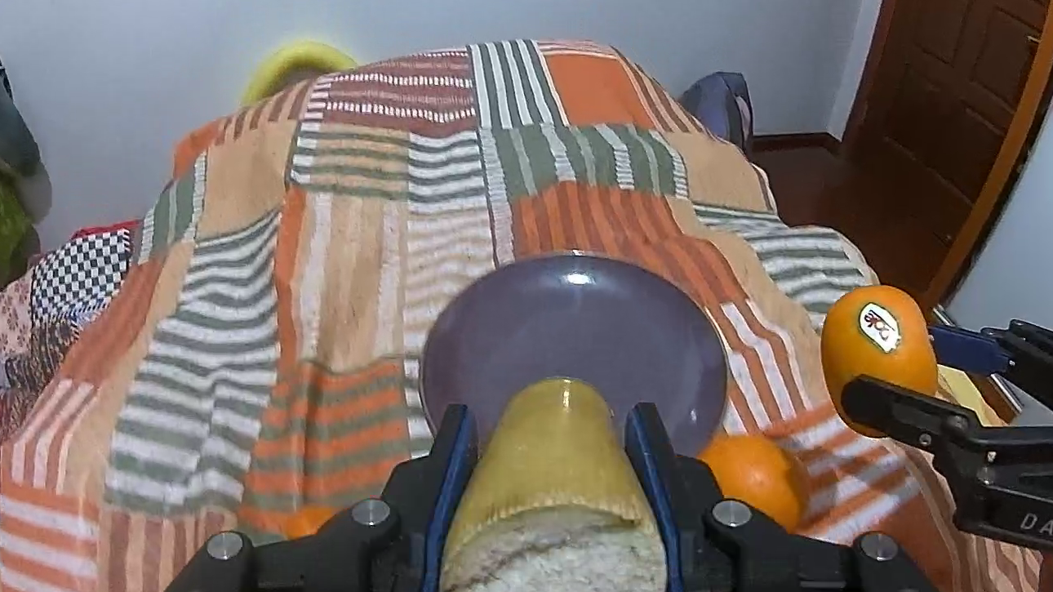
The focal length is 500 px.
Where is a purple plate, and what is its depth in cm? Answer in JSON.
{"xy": [604, 321], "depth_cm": 34.3}
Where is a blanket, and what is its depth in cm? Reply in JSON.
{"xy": [210, 366], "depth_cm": 30.8}
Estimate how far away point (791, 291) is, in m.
0.381
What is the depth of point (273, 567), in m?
0.064
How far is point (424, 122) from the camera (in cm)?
52.1
